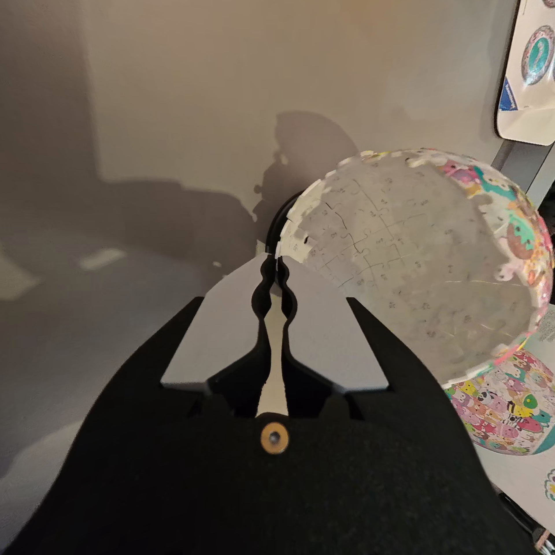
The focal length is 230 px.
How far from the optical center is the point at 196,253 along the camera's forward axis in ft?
0.509

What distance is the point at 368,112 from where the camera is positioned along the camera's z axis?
0.590ft

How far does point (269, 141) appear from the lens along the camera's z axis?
15.4 cm

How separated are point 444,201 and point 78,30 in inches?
6.78

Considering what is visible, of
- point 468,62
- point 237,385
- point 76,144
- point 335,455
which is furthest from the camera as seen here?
point 468,62

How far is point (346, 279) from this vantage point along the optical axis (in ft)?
0.442

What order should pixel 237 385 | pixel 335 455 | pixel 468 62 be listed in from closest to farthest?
1. pixel 335 455
2. pixel 237 385
3. pixel 468 62

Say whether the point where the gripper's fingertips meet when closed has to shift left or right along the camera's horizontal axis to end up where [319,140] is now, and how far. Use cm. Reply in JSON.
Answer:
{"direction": "right", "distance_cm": 3.1}

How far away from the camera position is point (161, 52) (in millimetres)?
117

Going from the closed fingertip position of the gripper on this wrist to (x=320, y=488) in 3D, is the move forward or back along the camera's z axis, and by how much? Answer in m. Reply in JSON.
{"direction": "back", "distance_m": 0.100}

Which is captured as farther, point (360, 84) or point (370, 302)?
point (360, 84)

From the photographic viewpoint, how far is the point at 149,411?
5.7 centimetres

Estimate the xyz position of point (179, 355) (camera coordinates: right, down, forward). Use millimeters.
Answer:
(-30, 24, 70)

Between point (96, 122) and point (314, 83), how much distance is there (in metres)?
0.132

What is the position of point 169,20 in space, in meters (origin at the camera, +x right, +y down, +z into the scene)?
(-0.053, -0.126, 0.114)

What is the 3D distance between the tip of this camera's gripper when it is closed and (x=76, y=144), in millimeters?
116

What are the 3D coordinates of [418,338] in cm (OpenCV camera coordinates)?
(6.9, 3.0, 11.3)

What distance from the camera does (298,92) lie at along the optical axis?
0.152m

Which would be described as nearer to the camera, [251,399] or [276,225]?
[276,225]

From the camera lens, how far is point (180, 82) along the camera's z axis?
0.124 meters

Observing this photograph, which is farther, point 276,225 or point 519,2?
point 519,2

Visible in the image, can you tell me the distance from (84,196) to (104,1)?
3.36 inches

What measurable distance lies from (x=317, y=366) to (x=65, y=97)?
159 millimetres

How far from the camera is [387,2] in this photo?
0.522ft

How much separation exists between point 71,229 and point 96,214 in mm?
14

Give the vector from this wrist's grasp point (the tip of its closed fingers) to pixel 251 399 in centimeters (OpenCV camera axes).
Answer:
(-2.3, 12.0, 6.6)

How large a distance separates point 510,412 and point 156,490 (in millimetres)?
346
